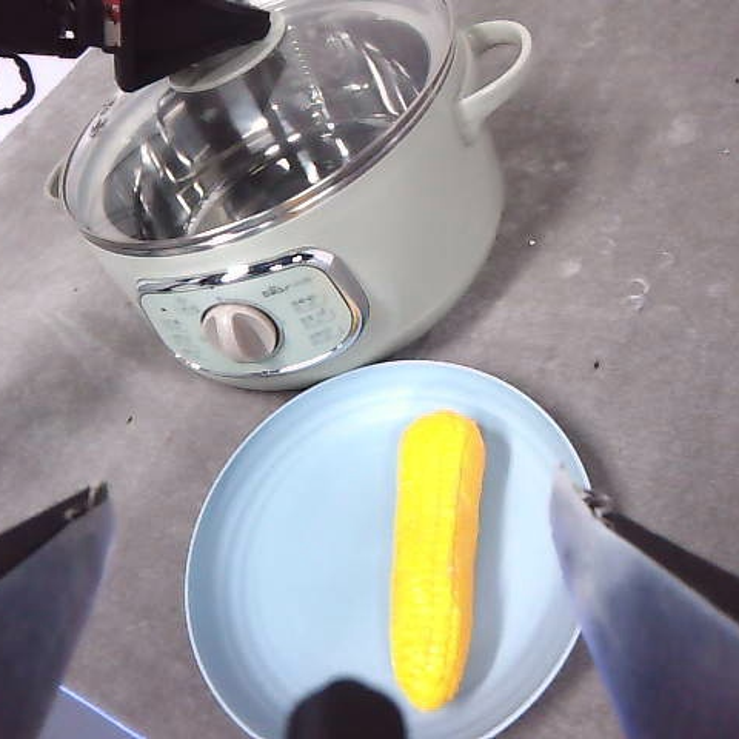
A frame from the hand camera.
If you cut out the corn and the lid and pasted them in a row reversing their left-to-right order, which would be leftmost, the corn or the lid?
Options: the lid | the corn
the corn
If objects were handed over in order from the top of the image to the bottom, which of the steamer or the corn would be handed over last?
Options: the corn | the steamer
the corn
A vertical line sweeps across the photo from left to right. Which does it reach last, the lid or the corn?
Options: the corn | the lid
the corn
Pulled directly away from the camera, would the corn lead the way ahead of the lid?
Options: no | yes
no
